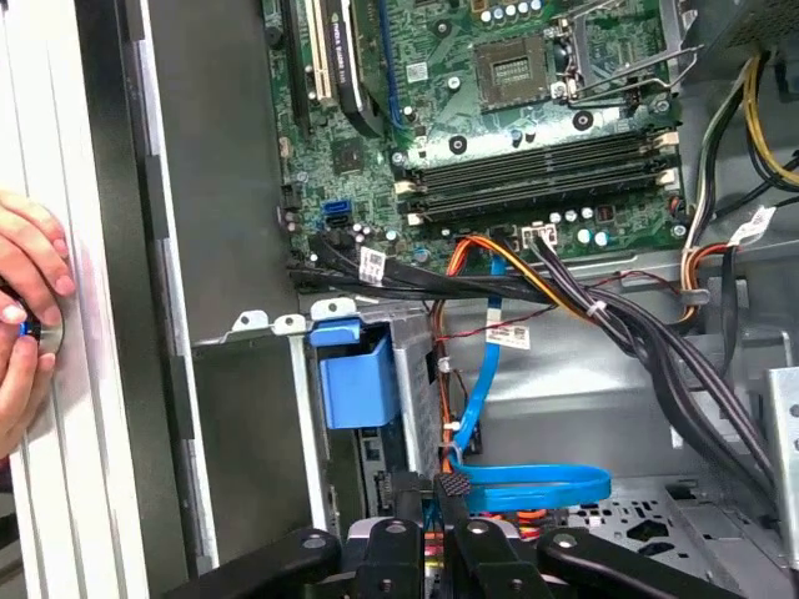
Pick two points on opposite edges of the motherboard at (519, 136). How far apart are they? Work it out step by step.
True span ≈ 24.4 cm
Endpoints: (279, 136), (677, 136)
Span in the image = 677 - 279 = 398 px
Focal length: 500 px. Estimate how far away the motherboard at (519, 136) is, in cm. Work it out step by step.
Distance = focal length · true span / span in the image = 500 · 24.4 / 398 = 30.7 cm
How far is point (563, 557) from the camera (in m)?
0.103
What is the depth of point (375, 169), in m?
0.323
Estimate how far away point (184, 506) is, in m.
0.183
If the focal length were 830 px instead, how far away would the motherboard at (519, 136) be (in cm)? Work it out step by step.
Distance = focal length · true span / span in the image = 830 · 24.4 / 398 = 50.9 cm
